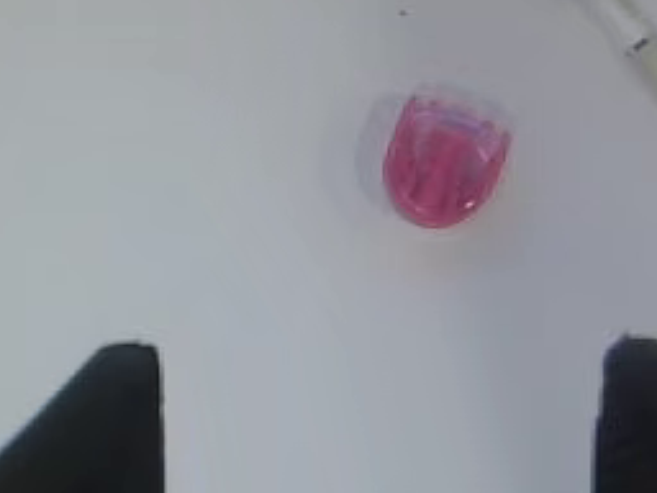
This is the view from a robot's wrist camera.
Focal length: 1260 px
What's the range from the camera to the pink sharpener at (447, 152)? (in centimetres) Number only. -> 40.7
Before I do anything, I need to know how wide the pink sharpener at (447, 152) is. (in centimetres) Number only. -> 3.6
